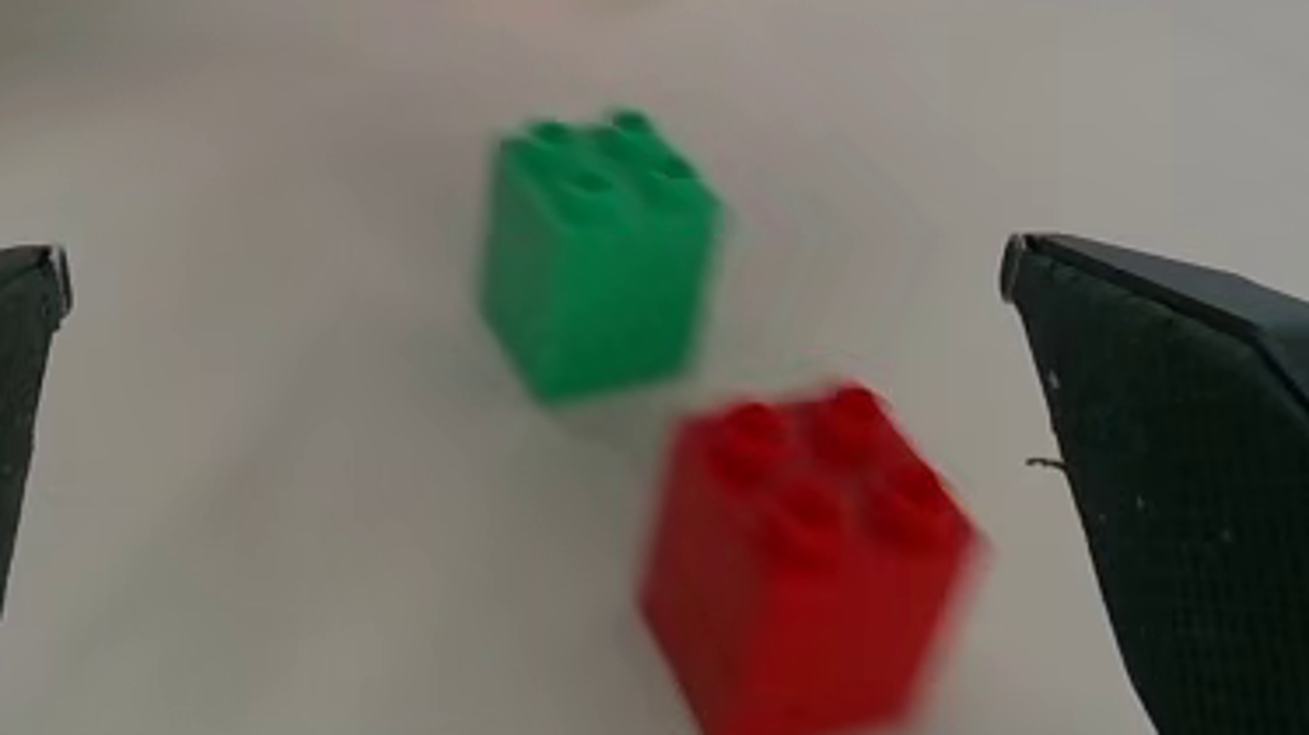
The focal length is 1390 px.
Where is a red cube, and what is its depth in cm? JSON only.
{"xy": [817, 547], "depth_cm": 16.2}
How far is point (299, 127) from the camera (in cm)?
31.1
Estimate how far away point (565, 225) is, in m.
0.225
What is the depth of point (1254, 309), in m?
0.079
